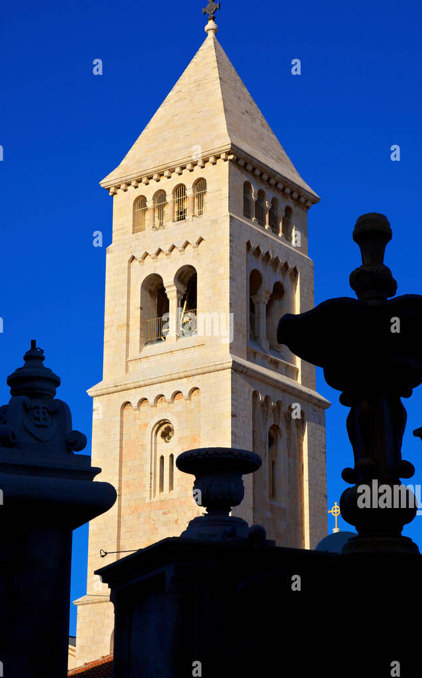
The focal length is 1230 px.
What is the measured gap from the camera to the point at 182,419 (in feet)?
147

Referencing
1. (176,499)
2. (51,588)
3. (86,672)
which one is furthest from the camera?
(176,499)

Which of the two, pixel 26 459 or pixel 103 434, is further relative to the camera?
pixel 103 434

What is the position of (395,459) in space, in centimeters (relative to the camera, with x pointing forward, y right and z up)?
(808, 121, -79)

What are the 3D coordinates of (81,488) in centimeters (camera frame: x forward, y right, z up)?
(852, -90, -104)

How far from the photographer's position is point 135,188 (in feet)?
166

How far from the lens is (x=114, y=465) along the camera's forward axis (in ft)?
152

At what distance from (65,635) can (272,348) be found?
39.5 m

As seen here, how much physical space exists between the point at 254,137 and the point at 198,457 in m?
39.9

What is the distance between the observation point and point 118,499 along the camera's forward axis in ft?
152

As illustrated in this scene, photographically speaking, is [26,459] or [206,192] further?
[206,192]

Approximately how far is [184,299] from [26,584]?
1577 inches

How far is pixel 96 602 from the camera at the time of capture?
1716 inches

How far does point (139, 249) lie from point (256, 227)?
490 cm

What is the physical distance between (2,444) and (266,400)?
37364 millimetres

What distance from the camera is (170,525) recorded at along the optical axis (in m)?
43.6

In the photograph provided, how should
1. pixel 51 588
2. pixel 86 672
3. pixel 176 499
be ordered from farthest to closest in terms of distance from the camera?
pixel 176 499
pixel 86 672
pixel 51 588

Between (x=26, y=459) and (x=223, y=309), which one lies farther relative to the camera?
(x=223, y=309)

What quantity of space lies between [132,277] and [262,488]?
1032cm

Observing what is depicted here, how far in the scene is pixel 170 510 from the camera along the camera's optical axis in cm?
4397

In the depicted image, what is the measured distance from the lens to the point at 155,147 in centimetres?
5066

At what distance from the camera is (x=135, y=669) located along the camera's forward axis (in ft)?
33.9

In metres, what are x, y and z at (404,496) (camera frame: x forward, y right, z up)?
(7.98, 1.25, -1.02)
